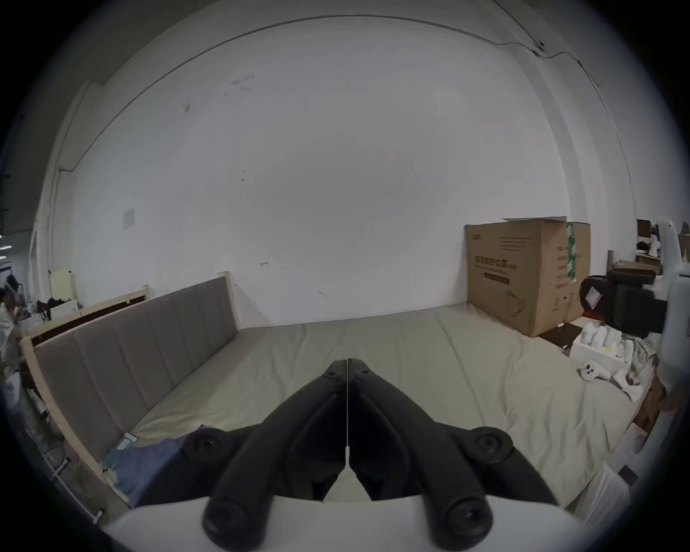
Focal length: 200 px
Operator: Could you figure out which of the spot at pixel (x=439, y=412) and the spot at pixel (x=217, y=198) is farther away?
Robot: The spot at pixel (x=217, y=198).
Operator: What's the depth to the spot at pixel (x=263, y=214) (centimetres)?
Robot: Approx. 110.8 cm.
Operator: Find the distance between the spot at pixel (x=511, y=211) and the camera. Report lengths in centimetres.
Robot: Approx. 107.8 cm.
Operator: From this vantage point, how far off is the spot at pixel (x=382, y=423) (centimetres)?
Robot: Approx. 6.2 cm.
Operator: distance camera the spot at pixel (x=376, y=168)
Report lengths in centimetres.
Robot: Approx. 106.2 cm.
Operator: please estimate depth for the spot at pixel (x=299, y=126)
Report lengths in centimetres.
Robot: Approx. 101.4 cm.
Operator: Taking depth into account, what's the distance between the spot at pixel (x=217, y=198) and the spot at pixel (x=376, y=168) (centimetres)?
Robot: Approx. 100.0 cm.
